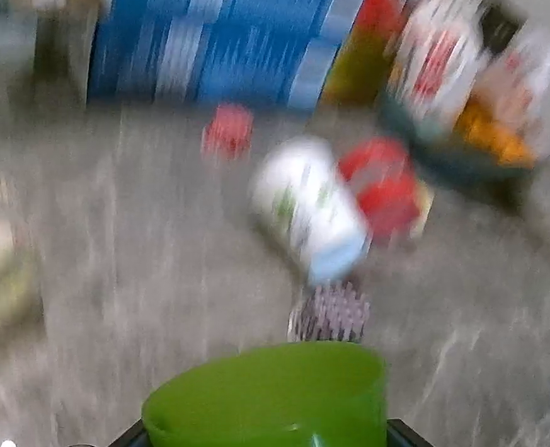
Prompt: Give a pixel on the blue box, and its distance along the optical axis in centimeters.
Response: 221,56, 51 centimeters

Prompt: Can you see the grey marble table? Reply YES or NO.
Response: YES

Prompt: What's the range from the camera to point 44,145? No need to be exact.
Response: Approx. 37 centimeters

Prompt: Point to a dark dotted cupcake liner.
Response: 330,310

